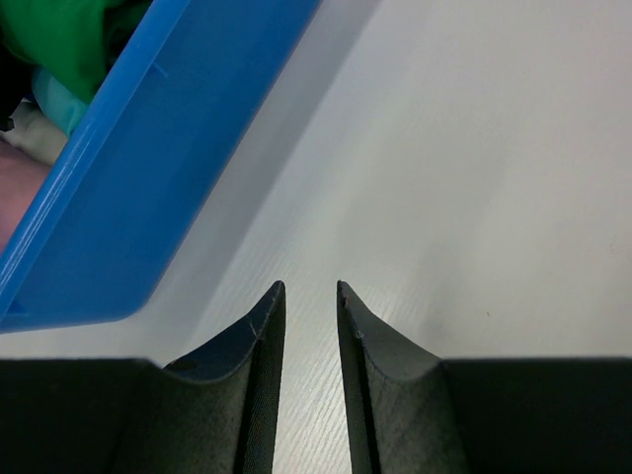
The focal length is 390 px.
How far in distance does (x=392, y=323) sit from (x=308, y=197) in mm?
106

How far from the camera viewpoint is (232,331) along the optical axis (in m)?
0.097

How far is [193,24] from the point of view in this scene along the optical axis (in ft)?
0.689

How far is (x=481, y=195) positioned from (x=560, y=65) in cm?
9.7

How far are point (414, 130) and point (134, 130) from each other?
0.574 ft

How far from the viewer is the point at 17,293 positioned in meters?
0.187

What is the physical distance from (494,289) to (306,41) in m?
0.244

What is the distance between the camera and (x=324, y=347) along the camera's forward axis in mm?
245

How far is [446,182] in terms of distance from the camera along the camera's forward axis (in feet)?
0.803

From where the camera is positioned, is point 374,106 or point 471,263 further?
point 374,106

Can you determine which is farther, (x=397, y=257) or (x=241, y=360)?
(x=397, y=257)

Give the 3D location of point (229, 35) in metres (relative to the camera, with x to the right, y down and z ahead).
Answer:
(-0.054, -0.128, 0.242)

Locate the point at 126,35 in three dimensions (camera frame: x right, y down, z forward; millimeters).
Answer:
(-110, -119, 224)

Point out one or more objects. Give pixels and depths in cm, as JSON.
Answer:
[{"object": "bin wall", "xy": [168, 147], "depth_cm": 24.0}]

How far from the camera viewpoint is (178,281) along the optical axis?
300 millimetres

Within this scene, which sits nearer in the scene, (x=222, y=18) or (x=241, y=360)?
(x=241, y=360)

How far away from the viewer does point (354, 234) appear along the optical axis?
25.8 cm

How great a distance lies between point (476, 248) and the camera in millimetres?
227
